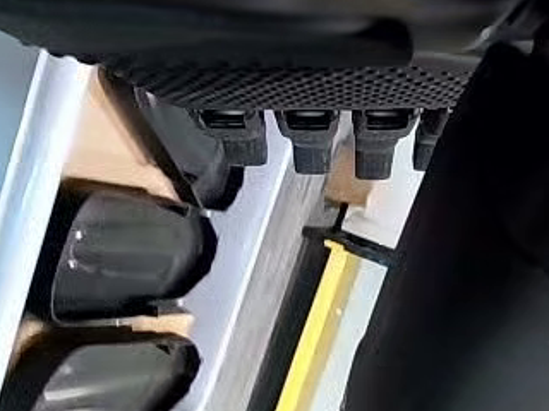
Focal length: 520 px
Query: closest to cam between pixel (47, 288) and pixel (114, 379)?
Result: Pixel (47, 288).
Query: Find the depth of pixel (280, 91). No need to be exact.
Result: 9 cm.
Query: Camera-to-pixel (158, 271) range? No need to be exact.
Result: 62 cm.
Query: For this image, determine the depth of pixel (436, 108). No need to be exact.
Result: 12 cm.
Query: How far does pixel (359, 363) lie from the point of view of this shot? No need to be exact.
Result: 7 cm.
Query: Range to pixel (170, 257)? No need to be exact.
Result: 63 cm.
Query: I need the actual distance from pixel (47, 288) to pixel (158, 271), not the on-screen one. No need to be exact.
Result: 16 cm.
